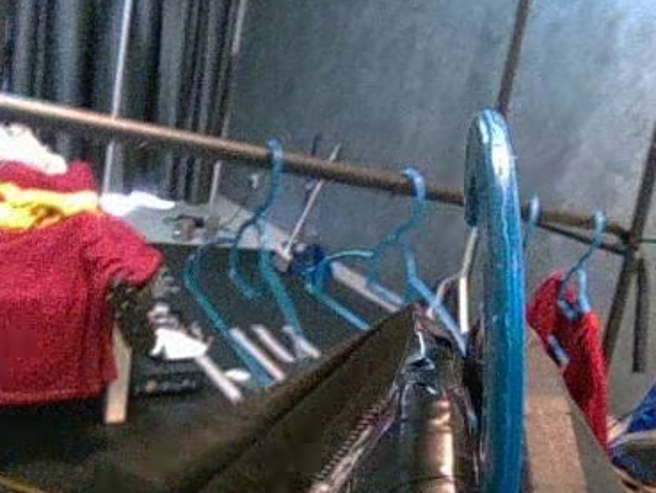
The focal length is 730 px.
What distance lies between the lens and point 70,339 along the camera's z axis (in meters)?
1.402

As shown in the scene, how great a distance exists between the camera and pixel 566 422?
0.245 feet

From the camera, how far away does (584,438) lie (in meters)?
0.073

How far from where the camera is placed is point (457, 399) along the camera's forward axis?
81 mm

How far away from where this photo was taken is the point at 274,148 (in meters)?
0.662

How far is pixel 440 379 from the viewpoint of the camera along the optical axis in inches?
3.36

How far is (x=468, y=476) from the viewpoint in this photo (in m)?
0.068

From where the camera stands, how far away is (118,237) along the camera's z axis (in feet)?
5.209

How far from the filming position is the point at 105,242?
4.971 ft
